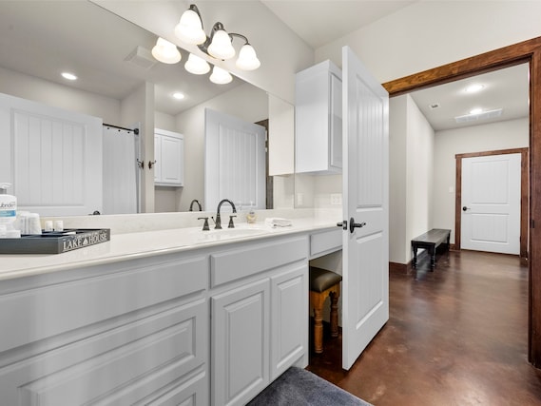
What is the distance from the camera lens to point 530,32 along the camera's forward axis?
171 cm

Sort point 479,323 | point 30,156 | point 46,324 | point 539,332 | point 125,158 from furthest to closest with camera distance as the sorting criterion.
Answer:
point 479,323 → point 539,332 → point 125,158 → point 30,156 → point 46,324

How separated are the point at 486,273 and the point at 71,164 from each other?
502 centimetres

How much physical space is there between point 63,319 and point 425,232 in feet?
19.0

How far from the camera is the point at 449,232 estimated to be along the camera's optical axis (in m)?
5.44

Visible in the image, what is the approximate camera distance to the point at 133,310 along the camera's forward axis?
2.49ft

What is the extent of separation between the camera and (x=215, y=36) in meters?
1.60

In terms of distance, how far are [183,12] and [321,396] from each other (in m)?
2.29

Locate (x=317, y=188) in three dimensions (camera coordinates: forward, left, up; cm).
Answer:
(265, -47, 15)

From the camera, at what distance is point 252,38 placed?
6.58ft

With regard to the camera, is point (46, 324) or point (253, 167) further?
point (253, 167)

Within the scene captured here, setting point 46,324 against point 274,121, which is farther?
point 274,121

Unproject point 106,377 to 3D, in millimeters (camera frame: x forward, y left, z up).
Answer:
(716, 474, -503)

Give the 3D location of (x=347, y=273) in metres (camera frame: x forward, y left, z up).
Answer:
(1.55, -0.45, -0.42)

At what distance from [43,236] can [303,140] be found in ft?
6.40

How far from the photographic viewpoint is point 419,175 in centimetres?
478

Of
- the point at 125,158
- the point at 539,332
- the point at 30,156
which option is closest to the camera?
the point at 30,156

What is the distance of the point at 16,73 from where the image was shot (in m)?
1.00

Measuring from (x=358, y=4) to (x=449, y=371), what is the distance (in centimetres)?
274

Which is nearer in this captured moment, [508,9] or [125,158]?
[125,158]

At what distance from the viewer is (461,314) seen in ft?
8.11

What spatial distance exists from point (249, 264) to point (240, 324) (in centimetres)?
26

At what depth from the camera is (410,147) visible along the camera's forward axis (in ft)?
13.6
